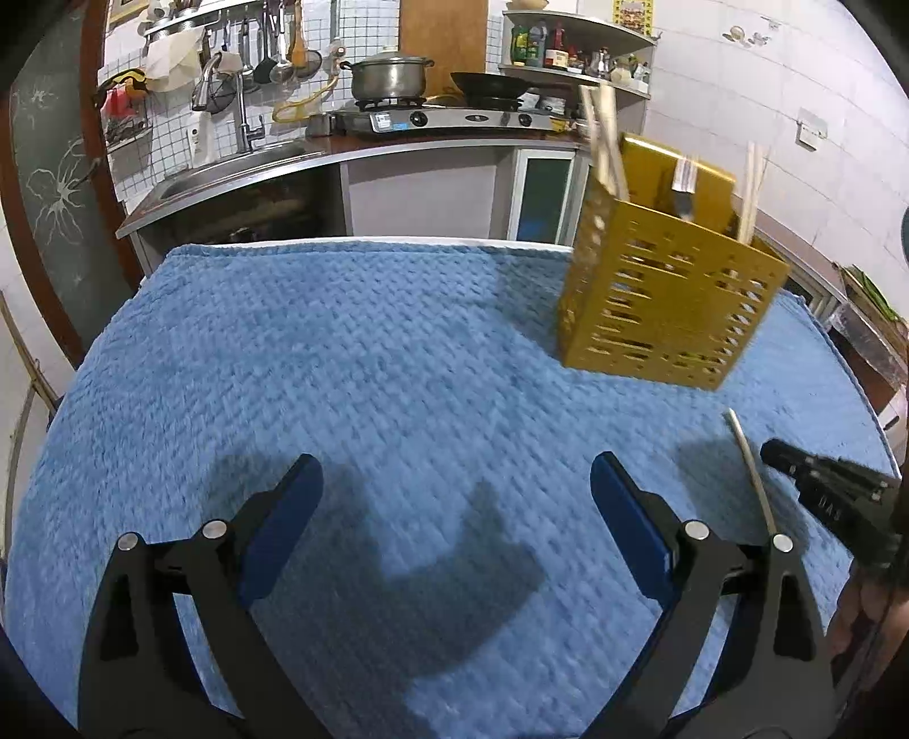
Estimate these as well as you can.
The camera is 7.0 inches above the tabletop.
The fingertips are 2.3 inches off the tabletop.
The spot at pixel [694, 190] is 5.4 inches above the tabletop.
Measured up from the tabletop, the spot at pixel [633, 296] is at 2.7 inches.
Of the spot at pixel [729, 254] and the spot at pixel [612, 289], the spot at pixel [729, 254] is higher.
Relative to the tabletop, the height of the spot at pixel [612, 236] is 4.2 inches.
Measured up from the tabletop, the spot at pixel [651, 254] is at 4.0 inches.
